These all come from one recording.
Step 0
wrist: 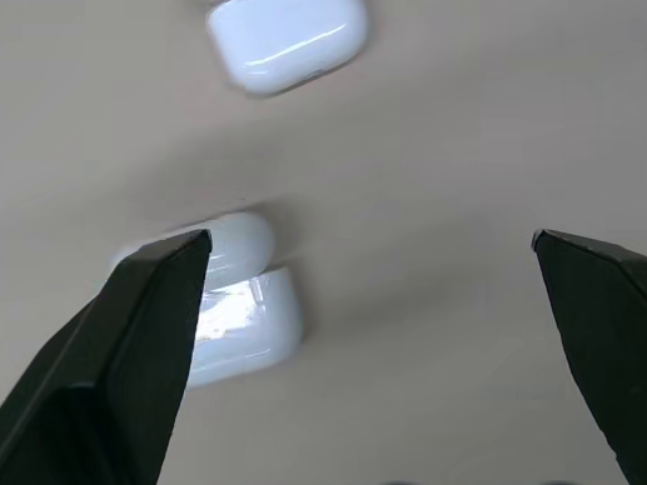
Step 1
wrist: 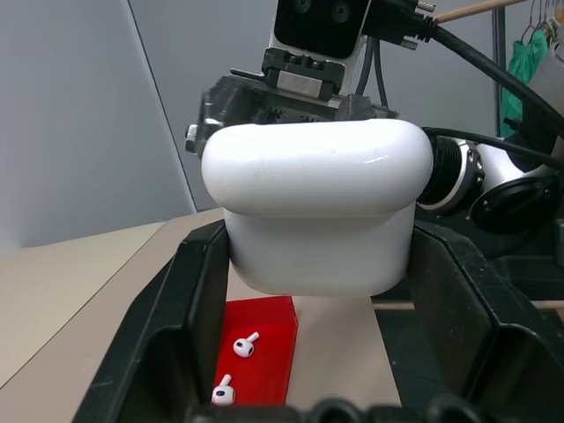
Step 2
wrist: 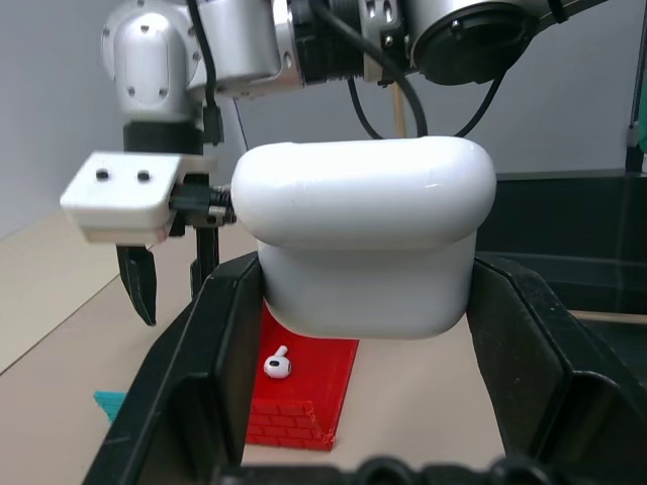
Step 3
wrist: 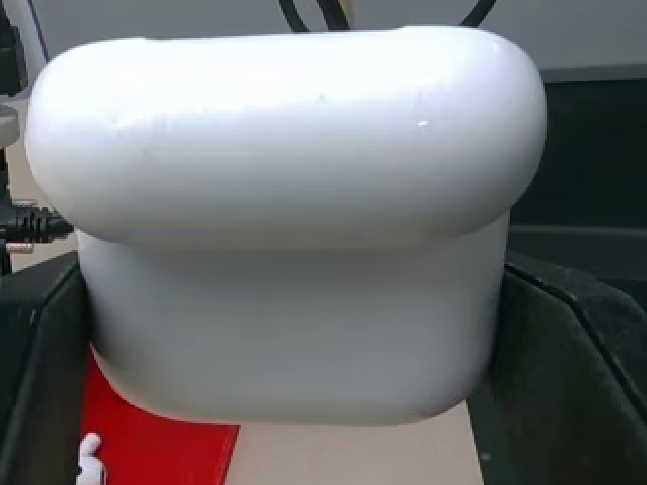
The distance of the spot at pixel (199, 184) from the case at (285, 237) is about 1.0 centimeters.
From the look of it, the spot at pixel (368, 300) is 8.8 centimeters from the camera.
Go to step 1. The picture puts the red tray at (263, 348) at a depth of 31.0 centimeters.
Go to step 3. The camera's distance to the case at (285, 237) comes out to 7.8 centimeters.
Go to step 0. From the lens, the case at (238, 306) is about 15.6 centimeters away.
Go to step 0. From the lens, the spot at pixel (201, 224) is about 16.3 centimeters away.
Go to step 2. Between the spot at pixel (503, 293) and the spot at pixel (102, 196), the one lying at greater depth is the spot at pixel (102, 196).
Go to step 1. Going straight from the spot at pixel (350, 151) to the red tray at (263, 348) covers 27.8 centimeters.
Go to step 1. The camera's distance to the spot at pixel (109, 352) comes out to 5.9 centimeters.
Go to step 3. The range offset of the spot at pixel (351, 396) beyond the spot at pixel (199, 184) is 2.0 centimeters.
